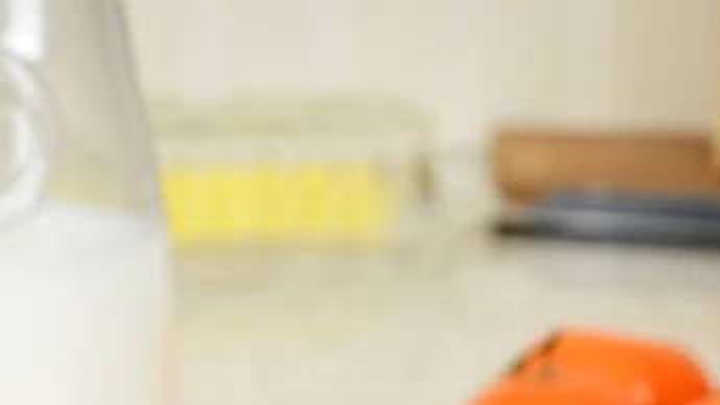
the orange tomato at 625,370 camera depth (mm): 984
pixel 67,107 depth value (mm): 772
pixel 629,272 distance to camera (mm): 1380
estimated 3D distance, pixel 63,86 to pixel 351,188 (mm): 641
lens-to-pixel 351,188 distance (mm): 1407
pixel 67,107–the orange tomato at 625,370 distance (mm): 268
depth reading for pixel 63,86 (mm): 772
